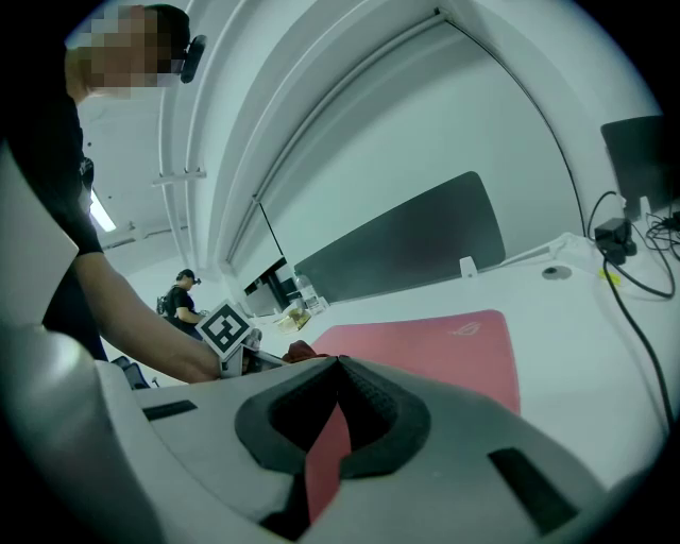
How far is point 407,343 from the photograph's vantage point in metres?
0.27

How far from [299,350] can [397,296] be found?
349 mm

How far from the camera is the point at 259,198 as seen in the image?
1.26m

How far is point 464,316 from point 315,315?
1.951 feet

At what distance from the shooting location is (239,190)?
1.15 meters

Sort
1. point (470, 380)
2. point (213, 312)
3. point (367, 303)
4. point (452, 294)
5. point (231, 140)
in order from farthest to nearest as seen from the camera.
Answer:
point (231, 140)
point (367, 303)
point (452, 294)
point (213, 312)
point (470, 380)

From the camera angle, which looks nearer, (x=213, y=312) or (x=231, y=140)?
(x=213, y=312)

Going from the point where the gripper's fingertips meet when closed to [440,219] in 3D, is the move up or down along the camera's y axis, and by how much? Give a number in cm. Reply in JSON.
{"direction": "up", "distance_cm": 19.6}

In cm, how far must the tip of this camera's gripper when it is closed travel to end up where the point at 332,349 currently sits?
30.1

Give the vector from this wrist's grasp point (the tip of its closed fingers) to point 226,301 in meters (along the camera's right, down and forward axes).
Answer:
(-0.159, -0.014, 0.101)

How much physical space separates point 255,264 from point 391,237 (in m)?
1.77

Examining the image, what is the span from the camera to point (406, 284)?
1.614 ft

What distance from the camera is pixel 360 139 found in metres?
0.64

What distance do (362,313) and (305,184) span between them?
0.88 m

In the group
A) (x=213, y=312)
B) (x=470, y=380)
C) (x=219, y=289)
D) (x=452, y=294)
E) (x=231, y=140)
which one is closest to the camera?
(x=470, y=380)

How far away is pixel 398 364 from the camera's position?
0.755 ft

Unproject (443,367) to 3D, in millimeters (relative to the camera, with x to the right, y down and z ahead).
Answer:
(145, 128, 182)

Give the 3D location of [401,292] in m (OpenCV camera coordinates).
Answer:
(0.203, 0.059, 0.507)

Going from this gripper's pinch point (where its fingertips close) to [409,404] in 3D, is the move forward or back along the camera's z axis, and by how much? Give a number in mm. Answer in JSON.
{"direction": "back", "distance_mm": 54}

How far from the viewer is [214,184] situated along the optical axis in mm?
1112

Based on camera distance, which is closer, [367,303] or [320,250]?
[367,303]

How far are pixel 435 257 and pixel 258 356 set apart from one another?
18.27 inches

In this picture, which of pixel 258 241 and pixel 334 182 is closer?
pixel 334 182

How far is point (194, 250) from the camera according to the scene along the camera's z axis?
6.317 ft

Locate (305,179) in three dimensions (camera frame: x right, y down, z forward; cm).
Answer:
(-21.3, -60.6, 91.6)

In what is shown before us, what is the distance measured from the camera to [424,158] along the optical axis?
0.52m

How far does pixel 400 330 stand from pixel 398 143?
2.397 feet
